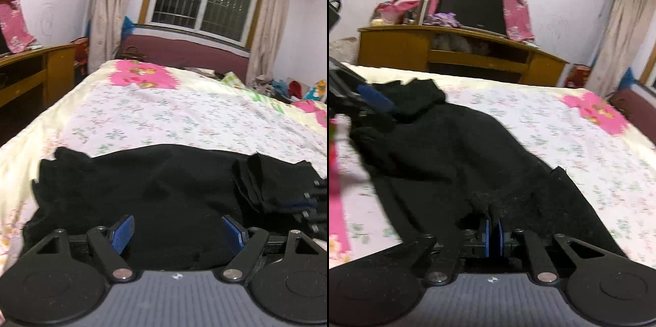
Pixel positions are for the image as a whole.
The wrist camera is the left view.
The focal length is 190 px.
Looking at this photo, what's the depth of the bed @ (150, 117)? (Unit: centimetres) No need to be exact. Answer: 47 centimeters, roughly.
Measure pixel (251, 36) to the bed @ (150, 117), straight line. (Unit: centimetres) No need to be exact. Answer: Just about 231 centimeters.
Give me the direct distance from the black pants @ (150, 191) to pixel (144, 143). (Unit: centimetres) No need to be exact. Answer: Somewhere around 15 centimeters.
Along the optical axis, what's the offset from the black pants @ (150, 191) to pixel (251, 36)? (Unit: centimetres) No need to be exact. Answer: 155 centimeters behind.
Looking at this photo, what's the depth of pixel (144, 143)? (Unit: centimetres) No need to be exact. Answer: About 37 centimeters.
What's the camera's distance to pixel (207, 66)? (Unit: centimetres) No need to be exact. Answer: About 195 centimeters.
